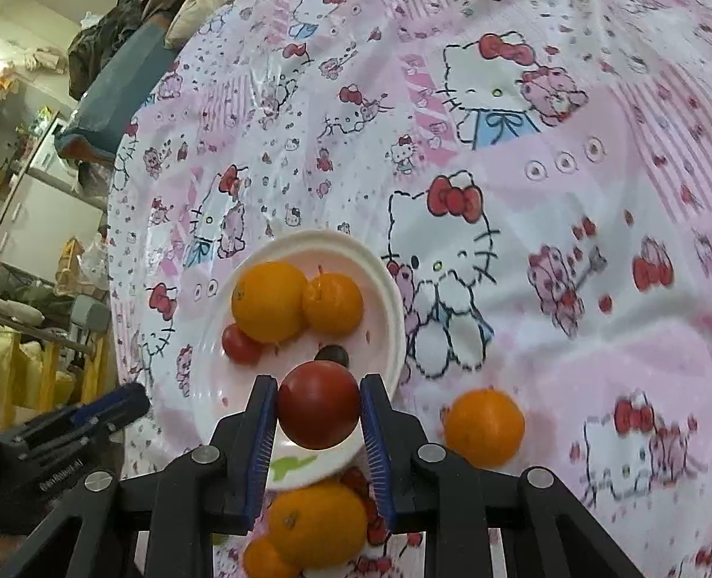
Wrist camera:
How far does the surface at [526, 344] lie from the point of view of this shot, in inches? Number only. 7.4
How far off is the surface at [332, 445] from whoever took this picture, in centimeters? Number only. 11.6
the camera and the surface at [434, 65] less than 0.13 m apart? No.
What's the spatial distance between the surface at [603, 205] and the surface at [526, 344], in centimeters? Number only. 9.5
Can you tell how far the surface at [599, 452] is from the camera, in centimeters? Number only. 13.9
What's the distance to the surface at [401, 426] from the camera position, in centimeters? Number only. 9.2
